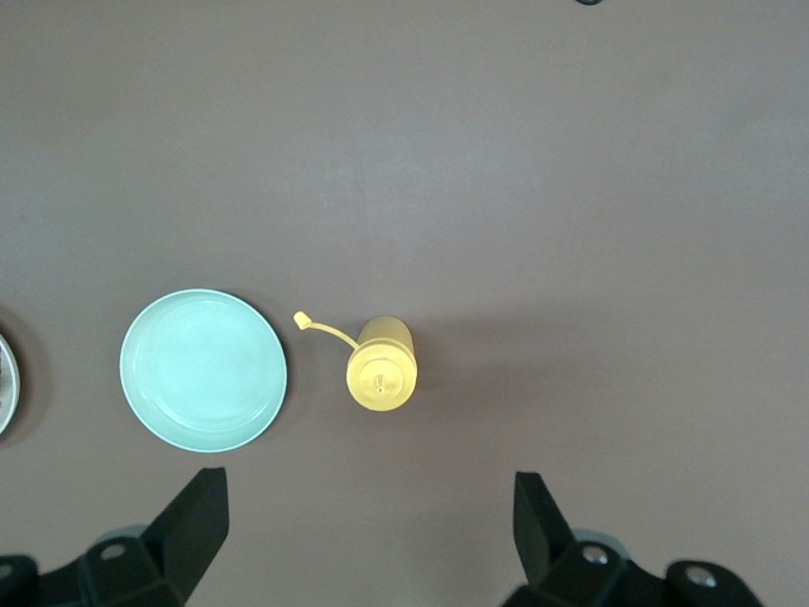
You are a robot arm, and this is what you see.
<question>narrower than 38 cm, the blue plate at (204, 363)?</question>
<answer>yes</answer>
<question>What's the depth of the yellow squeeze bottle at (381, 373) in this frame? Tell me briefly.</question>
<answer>Looks like 42.1 cm.</answer>
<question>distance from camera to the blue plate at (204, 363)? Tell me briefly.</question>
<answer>It's 59.1 cm away.</answer>
